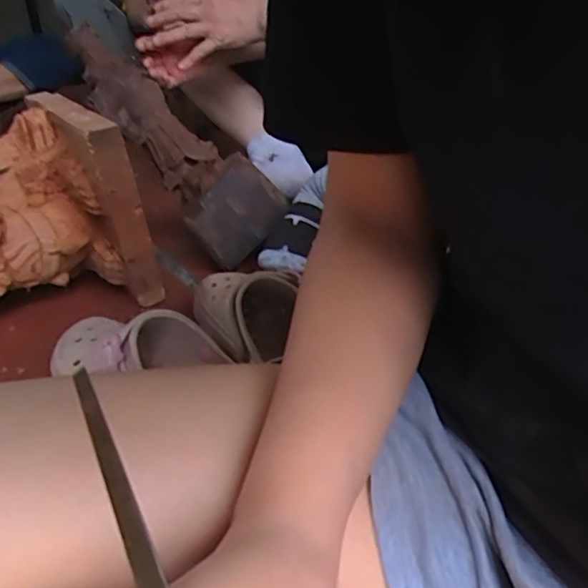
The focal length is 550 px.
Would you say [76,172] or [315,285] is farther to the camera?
[76,172]

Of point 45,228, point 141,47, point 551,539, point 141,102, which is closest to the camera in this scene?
point 551,539

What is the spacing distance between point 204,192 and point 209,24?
0.844 ft

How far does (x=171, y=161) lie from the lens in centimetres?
77.8

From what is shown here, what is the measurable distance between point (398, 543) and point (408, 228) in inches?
6.36

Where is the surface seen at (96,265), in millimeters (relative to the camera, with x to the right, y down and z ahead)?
(-258, -37, 717)

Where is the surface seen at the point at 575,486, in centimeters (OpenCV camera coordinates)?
(12.1, 8.3, 23.6)

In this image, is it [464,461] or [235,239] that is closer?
[464,461]

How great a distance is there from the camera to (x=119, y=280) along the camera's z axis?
713mm

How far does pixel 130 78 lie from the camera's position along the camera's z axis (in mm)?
755

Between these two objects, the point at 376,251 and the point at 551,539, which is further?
the point at 376,251

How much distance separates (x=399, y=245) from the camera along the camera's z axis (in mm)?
307

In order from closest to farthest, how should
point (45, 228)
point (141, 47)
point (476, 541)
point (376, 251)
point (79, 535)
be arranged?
1. point (79, 535)
2. point (476, 541)
3. point (376, 251)
4. point (45, 228)
5. point (141, 47)

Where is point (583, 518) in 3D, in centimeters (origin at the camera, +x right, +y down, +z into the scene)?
(12.2, 9.5, 23.2)

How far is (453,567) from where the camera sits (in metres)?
0.267

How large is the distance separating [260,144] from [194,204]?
24.1cm

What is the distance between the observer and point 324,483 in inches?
8.21

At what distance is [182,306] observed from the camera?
739 millimetres

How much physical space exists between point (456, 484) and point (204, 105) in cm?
90.2

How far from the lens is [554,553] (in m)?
0.243

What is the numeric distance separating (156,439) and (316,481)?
80 millimetres

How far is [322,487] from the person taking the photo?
20.7 centimetres

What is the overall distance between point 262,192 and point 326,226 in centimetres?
47.9
